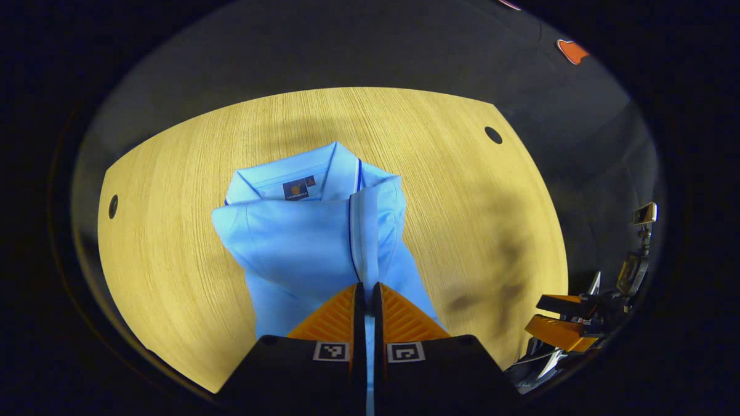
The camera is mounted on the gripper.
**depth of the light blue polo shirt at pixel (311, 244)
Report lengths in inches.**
Depth: 7.9 in.

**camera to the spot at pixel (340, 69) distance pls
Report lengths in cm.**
The spot at pixel (340, 69) sits about 26.9 cm away.

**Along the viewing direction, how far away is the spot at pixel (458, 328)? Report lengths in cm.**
Its depth is about 21.5 cm.

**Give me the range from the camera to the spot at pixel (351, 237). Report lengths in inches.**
Somewhere near 7.7 in.

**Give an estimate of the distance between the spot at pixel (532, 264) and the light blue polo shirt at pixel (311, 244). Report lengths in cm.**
roughly 40.9 cm

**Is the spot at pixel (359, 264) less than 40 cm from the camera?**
yes

